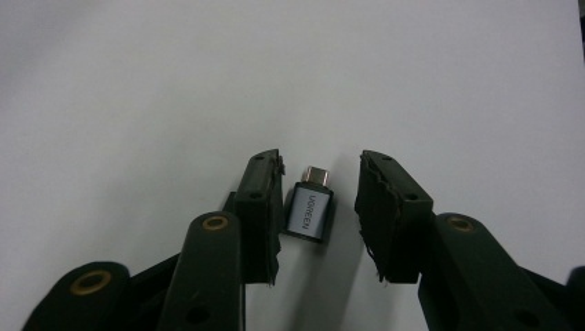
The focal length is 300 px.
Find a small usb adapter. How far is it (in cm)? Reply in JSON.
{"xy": [311, 195], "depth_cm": 10.7}
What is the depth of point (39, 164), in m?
0.109
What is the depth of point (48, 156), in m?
0.111
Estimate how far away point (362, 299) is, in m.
0.100
